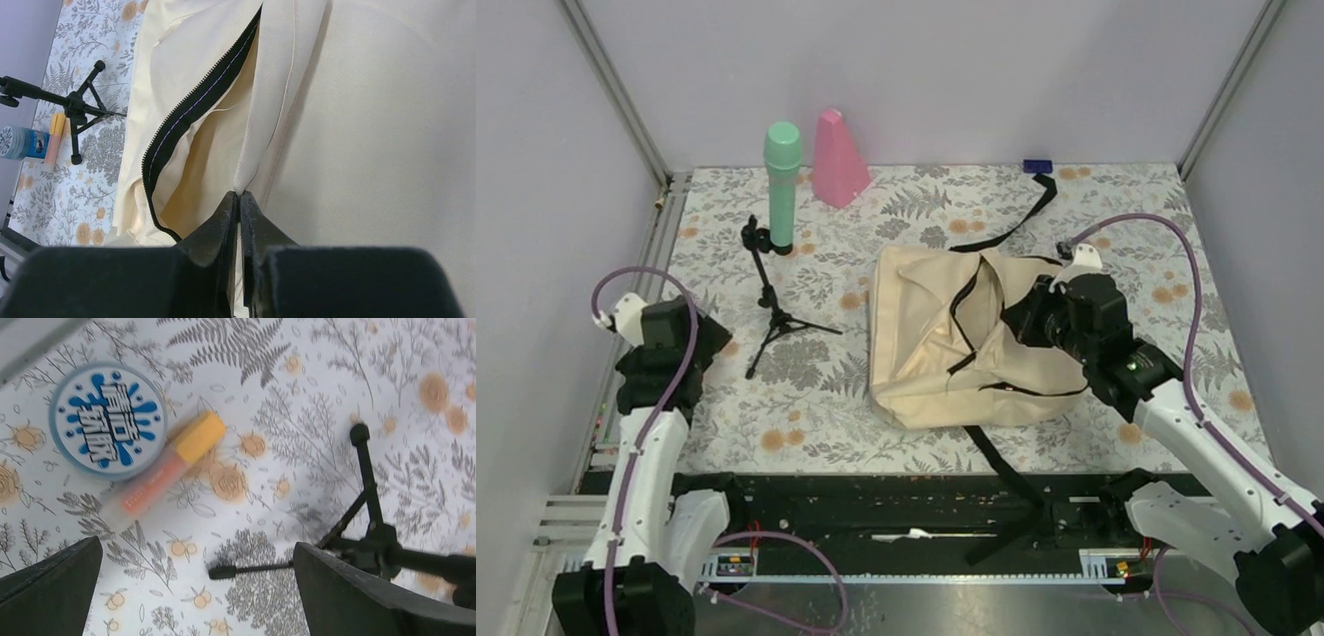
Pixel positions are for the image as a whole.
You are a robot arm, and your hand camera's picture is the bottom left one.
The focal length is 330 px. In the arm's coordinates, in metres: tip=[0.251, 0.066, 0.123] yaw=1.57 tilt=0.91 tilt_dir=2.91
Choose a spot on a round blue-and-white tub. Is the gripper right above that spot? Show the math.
Round blue-and-white tub: at (107, 421)
Where the gripper would land: (154, 531)
Error right in the picture ≈ -0.037 m
Error up in the picture ≈ 0.066 m
Picture right, in the arm's axes = (cos(yaw), sin(yaw)) = (cos(1.57), sin(1.57)) = (0.001, 1.000)
Picture up, in the arm's axes = (-sin(yaw), cos(yaw)) = (-1.000, 0.001)
Move = error right * picture right + error up * picture up = -0.037 * (0.001, 1.000) + 0.066 * (-1.000, 0.001) = (-0.066, -0.037) m
New position = tip + move = (0.251, 0.066) + (-0.066, -0.037) = (0.185, 0.029) m
Length of the move = sqrt((-0.066)^2 + (-0.037)^2) = 0.076 m
Lined up (within 0.02 m)? 0.076 >= 0.02, so no
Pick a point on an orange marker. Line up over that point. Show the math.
Orange marker: at (168, 468)
Where the gripper would land: (154, 531)
Error right in the picture ≈ 0.007 m
Error up in the picture ≈ 0.048 m
Picture right, in the arm's axes = (cos(yaw), sin(yaw)) = (cos(1.57), sin(1.57)) = (0.001, 1.000)
Picture up, in the arm's axes = (-sin(yaw), cos(yaw)) = (-1.000, 0.001)
Move = error right * picture right + error up * picture up = 0.007 * (0.001, 1.000) + 0.048 * (-1.000, 0.001) = (-0.048, 0.007) m
New position = tip + move = (0.251, 0.066) + (-0.048, 0.007) = (0.203, 0.073) m
Length of the move = sqrt((-0.048)^2 + 0.007^2) = 0.049 m
Lined up already (within 0.02 m)? 0.049 >= 0.02, so no
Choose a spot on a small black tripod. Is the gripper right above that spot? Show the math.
Small black tripod: at (373, 542)
Where the gripper would land: (154, 531)
Error right in the picture ≈ 0.145 m
Error up in the picture ≈ -0.005 m
Picture right, in the arm's axes = (cos(yaw), sin(yaw)) = (cos(1.57), sin(1.57)) = (0.001, 1.000)
Picture up, in the arm's axes = (-sin(yaw), cos(yaw)) = (-1.000, 0.001)
Move = error right * picture right + error up * picture up = 0.145 * (0.001, 1.000) + (-0.005) * (-1.000, 0.001) = (0.005, 0.145) m
New position = tip + move = (0.251, 0.066) + (0.005, 0.145) = (0.256, 0.211) m
Length of the move = sqrt(0.005^2 + 0.145^2) = 0.145 m
Lined up (within 0.02 m)? 0.145 >= 0.02, so no
